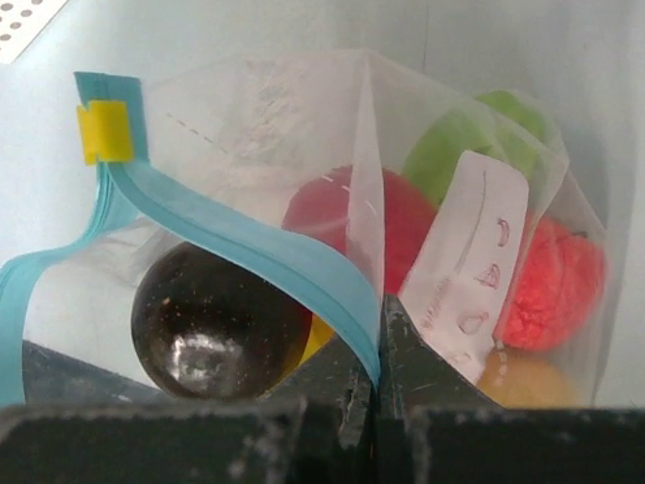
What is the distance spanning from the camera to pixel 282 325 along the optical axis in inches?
7.73

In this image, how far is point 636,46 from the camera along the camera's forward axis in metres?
0.270

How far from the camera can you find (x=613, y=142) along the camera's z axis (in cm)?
27.7

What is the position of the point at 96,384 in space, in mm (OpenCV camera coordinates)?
(-177, 113, 460)

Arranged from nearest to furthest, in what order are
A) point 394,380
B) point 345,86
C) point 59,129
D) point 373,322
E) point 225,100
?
point 394,380, point 373,322, point 345,86, point 225,100, point 59,129

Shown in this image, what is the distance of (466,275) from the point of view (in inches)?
7.82

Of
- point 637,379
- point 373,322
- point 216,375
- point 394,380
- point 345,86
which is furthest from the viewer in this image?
point 345,86

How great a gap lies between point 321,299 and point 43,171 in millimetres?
446

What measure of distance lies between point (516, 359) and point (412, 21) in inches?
8.02

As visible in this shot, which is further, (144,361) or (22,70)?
(22,70)

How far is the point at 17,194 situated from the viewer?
19.86 inches

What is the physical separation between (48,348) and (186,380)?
350 millimetres

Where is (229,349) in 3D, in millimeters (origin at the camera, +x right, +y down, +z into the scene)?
(-31, 36, 192)

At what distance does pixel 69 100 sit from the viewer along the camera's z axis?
46.9 cm

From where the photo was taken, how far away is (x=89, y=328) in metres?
0.469

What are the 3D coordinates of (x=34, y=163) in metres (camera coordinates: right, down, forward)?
(-0.239, -0.066, 0.492)

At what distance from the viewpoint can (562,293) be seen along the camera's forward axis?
0.253 metres

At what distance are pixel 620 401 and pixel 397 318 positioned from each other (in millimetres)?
222

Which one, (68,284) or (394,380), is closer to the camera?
(394,380)

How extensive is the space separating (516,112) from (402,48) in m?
0.082

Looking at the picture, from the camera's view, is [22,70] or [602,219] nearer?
[602,219]

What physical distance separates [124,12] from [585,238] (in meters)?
0.370

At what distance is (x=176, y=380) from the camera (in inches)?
7.79
